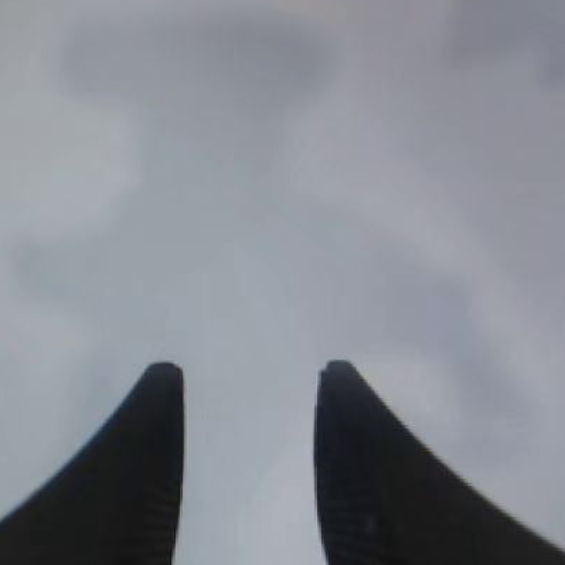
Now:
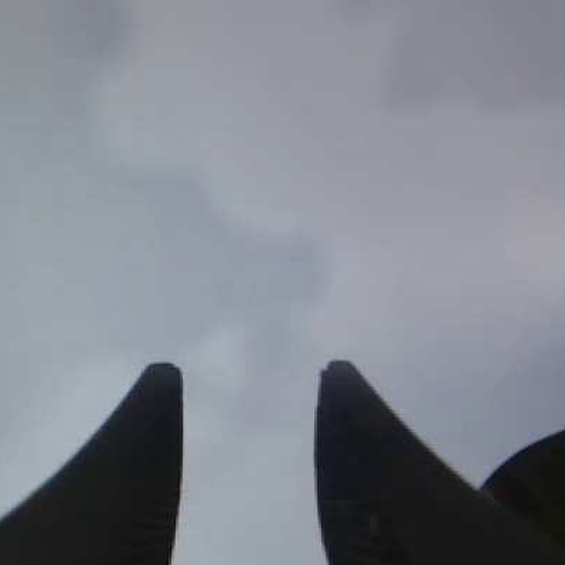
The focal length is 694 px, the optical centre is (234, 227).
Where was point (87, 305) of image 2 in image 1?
[309, 365]
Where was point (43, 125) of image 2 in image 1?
[245, 191]
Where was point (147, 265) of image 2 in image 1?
[366, 320]
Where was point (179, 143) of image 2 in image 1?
[384, 191]
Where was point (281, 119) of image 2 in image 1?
[496, 150]
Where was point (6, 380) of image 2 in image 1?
[240, 444]
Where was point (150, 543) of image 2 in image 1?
on the gripper
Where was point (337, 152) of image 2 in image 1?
out of view
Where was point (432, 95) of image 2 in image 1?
out of view
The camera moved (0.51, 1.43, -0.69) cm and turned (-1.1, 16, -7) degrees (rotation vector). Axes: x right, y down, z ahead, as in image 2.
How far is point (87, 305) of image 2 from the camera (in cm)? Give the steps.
Same point in image 1: (309, 365)
Lens distortion: small
Corrected for the turn = (309, 365) rotated by (1.1, -16, 7) degrees = (97, 349)
Parallax in y = 349 − 305 = 44 px
Pixels from centre = 349 − 227 = 122 px
Depth = (focal length × move down − pixels from centre × move ahead) / parallax = (694 × 1.43 − 122 × (-0.69)) / 44 = (992.42 − (-84.18)) / 44 = 1076.6 / 44 = 24.5 cm
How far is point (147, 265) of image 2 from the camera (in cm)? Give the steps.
Same point in image 1: (366, 320)
Lens distortion: small
Corrected for the turn = (366, 320) rotated by (1.1, -16, 7) degrees = (160, 309)
Parallax in y = 309 − 265 = 44 px
Pixels from centre = 309 − 227 = 82 px
Depth = (focal length × move down − pixels from centre × move ahead) / parallax = (694 × 1.43 − 82 × (-0.69)) / 44 = (992.42 − (-56.58)) / 44 = 1049 / 44 = 23.8 cm
